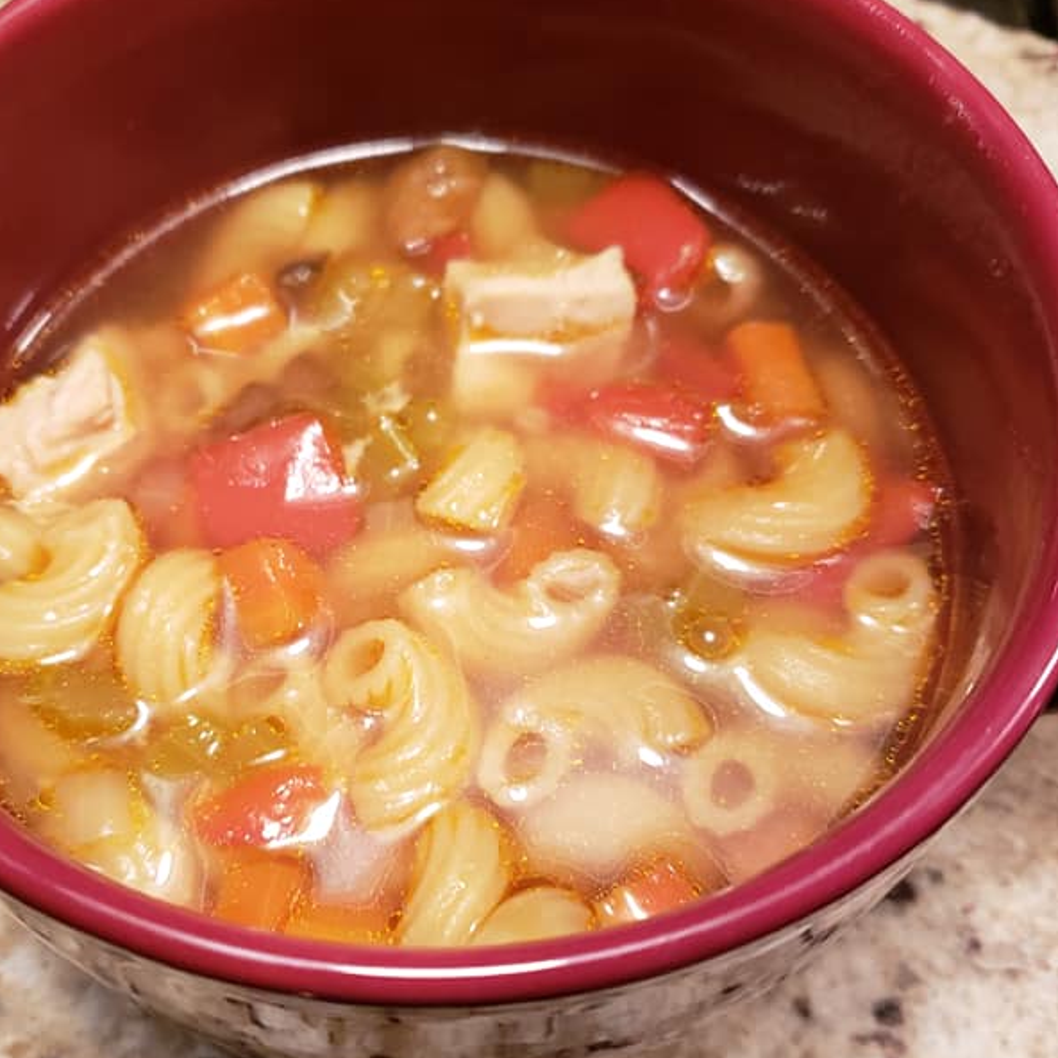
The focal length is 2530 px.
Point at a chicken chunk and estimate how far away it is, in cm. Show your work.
Position in the image: (544, 297)
Endpoints: (453, 299), (635, 293)
Apparent size = √((635 - 453)² + (299 - 293)²) = 182 px
True size ≈ 2.1 cm
Distance = focal length × true size / apparent size = 2530 × 2.1 / 182 = 29.2 cm
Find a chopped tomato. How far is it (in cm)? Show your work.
Position in the image: (642, 417)
Endpoints: (544, 395), (712, 433)
Apparent size = √((712 - 544)² + (433 - 395)²) = 172 px
True size ≈ 1.9 cm
Distance = focal length × true size / apparent size = 2530 × 1.9 / 172 = 27.9 cm
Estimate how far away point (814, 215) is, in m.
0.289
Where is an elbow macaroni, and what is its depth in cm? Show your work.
Position in the image: (585, 722)
Endpoints: (479, 758), (692, 694)
Apparent size = √((692 - 479)² + (758 - 694)²) = 222 px
True size ≈ 2.3 cm
Distance = focal length × true size / apparent size = 2530 × 2.3 / 222 = 26.2 cm
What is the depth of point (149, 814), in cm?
25.6
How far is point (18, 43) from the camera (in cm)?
26.9
